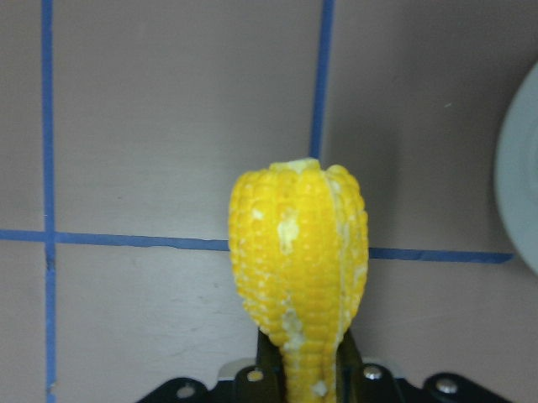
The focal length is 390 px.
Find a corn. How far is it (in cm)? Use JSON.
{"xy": [299, 230], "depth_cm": 12.8}
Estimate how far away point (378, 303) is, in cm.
36.6
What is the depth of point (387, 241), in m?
0.356
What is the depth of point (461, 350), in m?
0.371
